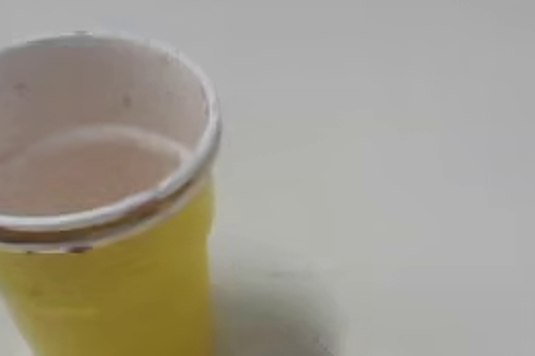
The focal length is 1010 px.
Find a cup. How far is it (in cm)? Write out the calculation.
Position in the image: (64, 151)
Endpoints: (5, 49), (211, 352)
Size in the image = √((211 - 5)² + (352 - 49)²) = 366 px
True size ≈ 9.4 cm
Depth = focal length · true size / size in the image = 1010 · 9.4 / 366 = 25.9 cm
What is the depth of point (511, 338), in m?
0.29
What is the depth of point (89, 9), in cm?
41.3
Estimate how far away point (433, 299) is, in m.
0.30
